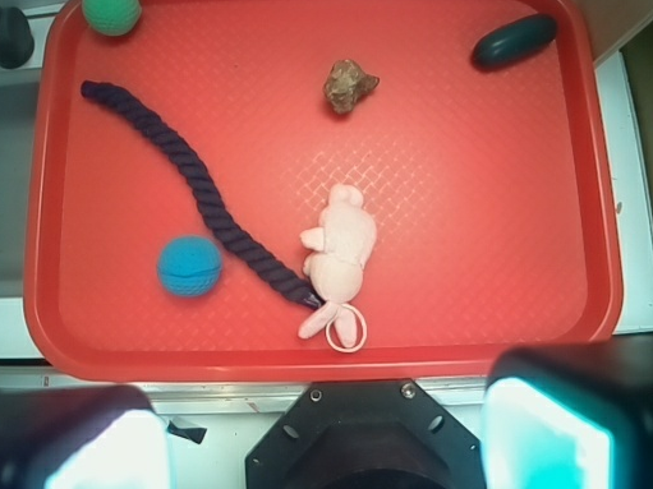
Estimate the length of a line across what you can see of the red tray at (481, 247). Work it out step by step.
Actual size ≈ 40.9 cm
Edges: (32, 175), (609, 170)
Size in pixels = √((609 - 32)² + (175 - 170)²) = 577 px
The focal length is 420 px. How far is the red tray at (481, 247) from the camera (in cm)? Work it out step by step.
Depth = focal length × actual size / size in pixels = 420 × 40.9 / 577 = 29.8 cm
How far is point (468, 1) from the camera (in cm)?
31.6
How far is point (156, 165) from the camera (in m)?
0.300
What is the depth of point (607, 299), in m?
0.286
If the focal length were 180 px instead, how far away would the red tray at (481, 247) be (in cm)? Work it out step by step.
Depth = focal length × actual size / size in pixels = 180 × 40.9 / 577 = 12.8 cm
